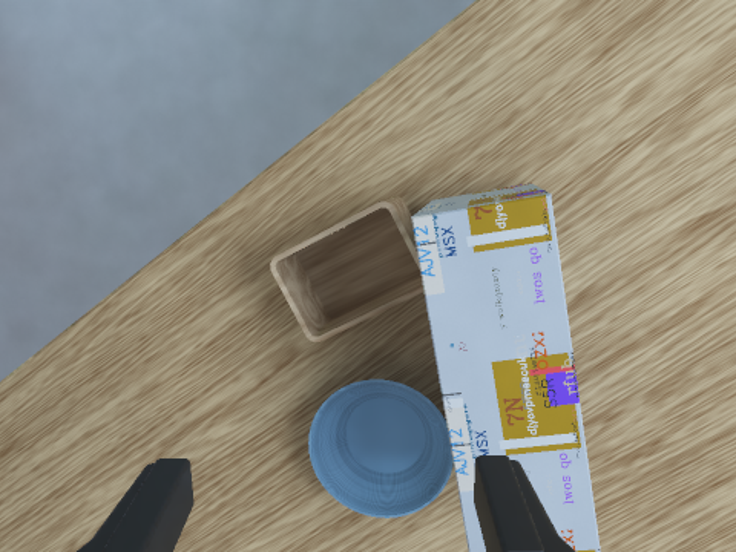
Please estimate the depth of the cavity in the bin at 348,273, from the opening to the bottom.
1.8 in
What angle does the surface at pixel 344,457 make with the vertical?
46 degrees
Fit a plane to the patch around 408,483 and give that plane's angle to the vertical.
44 degrees
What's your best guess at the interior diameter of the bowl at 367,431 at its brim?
3.6 in
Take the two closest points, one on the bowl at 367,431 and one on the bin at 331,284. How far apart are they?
1.4 in
